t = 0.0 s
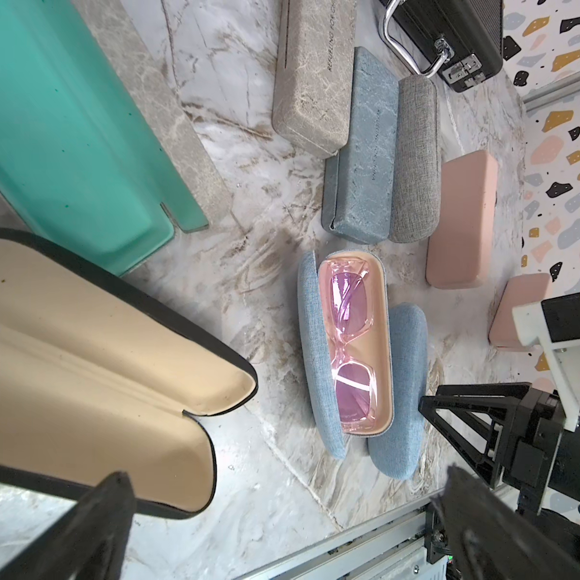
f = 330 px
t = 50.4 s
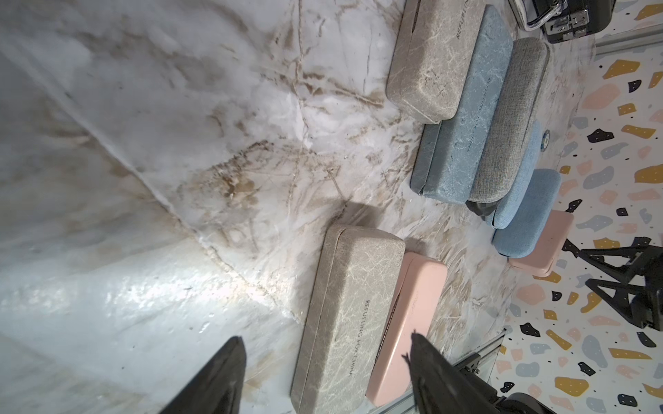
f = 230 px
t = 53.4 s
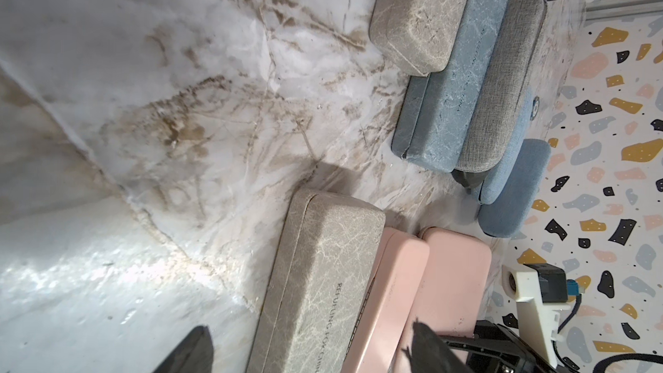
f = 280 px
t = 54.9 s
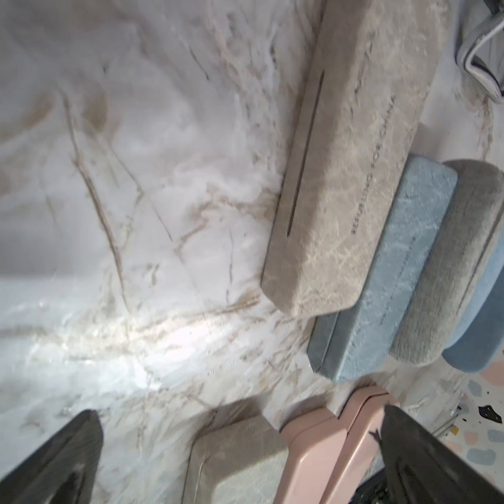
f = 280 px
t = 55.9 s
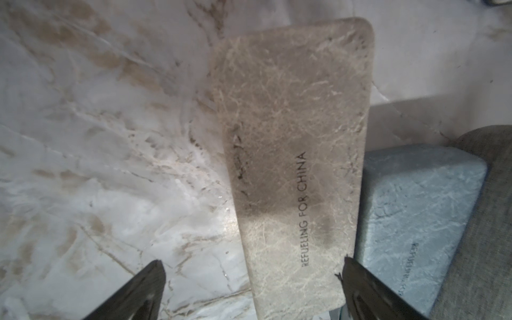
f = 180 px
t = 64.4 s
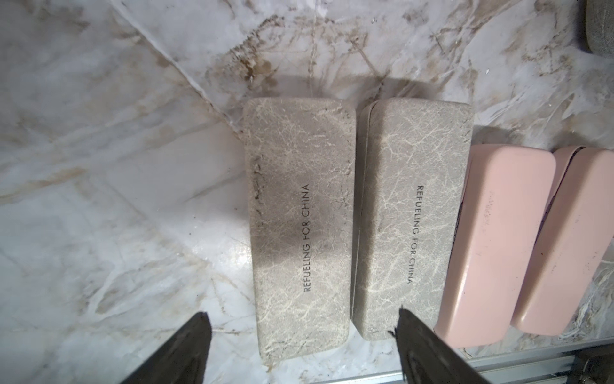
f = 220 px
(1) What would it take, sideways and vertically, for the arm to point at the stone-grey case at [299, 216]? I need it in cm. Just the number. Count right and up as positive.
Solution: -0.2, 2.2
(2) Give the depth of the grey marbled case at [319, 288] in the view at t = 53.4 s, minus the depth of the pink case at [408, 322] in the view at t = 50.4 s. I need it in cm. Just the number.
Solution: -7.2
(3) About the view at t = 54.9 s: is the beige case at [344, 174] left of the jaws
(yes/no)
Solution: No
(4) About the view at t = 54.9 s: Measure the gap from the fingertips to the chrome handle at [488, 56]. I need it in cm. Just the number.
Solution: 31.2
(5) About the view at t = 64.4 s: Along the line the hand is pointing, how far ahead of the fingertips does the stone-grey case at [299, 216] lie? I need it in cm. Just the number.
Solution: 4.8
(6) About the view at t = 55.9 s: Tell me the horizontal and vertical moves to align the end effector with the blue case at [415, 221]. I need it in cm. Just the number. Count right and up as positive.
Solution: 8.8, 1.9
